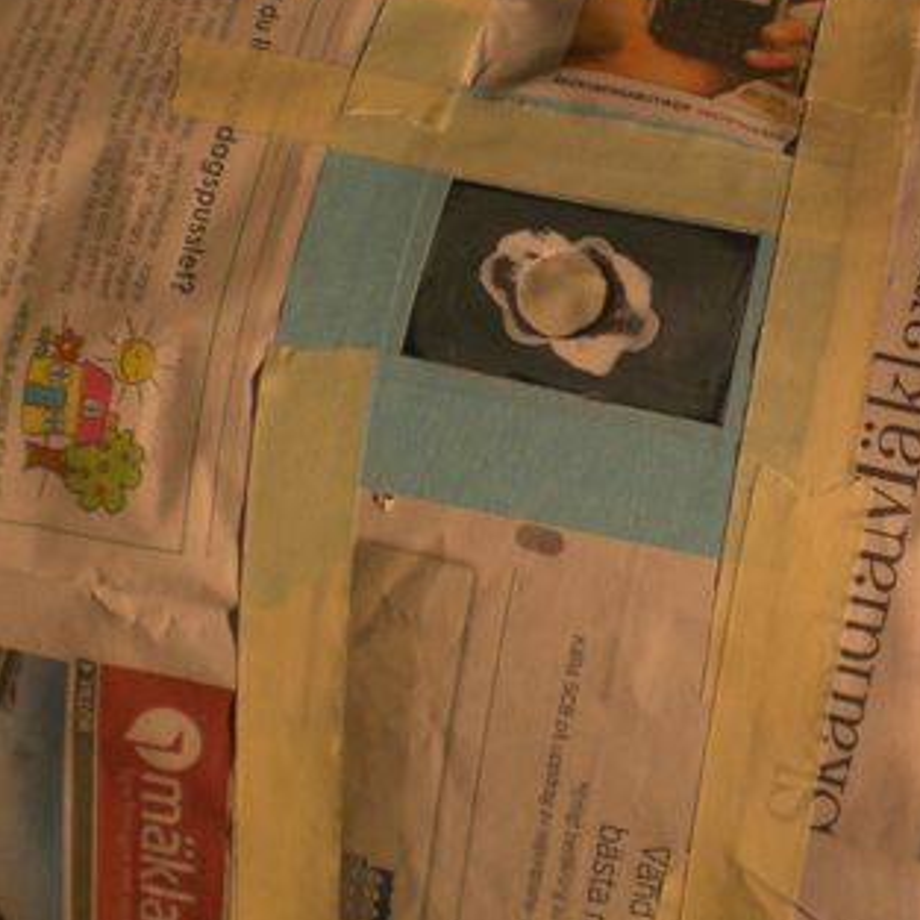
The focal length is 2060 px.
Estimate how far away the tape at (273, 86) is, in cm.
37.4
